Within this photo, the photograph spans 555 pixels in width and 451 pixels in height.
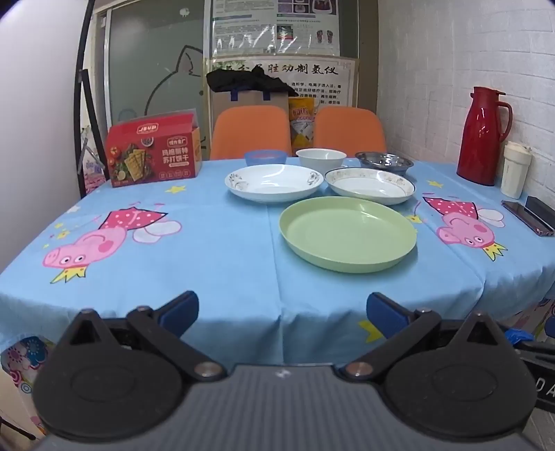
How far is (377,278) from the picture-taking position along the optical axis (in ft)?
0.841

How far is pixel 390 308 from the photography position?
112 millimetres

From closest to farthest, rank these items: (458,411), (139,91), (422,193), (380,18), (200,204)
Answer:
(458,411) → (200,204) → (422,193) → (380,18) → (139,91)

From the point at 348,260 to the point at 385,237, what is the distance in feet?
0.254

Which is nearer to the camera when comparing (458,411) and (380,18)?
(458,411)

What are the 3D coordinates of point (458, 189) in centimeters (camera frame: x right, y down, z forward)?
(42.5, -10.3, 52.9)

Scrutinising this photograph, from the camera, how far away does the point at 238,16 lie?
1137mm

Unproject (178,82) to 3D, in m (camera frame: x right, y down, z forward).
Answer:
(-0.685, -0.949, 1.345)

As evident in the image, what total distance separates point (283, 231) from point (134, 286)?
19.0cm

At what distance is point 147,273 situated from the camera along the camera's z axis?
25.7 cm

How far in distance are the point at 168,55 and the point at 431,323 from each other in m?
1.828

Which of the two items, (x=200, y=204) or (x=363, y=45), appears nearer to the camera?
(x=200, y=204)

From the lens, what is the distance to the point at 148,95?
1.358 metres

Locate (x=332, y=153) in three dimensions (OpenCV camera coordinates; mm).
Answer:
(113, -187, 598)

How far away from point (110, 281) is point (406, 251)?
34.1 centimetres

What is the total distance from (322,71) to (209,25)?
770 millimetres

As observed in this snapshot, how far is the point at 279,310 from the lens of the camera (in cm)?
21.9

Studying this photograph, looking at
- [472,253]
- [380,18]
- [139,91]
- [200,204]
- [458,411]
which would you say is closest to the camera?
[458,411]

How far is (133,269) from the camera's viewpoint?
0.263 meters

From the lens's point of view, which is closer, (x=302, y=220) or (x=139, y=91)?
(x=302, y=220)

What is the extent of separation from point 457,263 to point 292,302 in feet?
0.707

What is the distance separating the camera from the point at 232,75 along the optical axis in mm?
1210

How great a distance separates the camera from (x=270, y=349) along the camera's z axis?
0.724ft
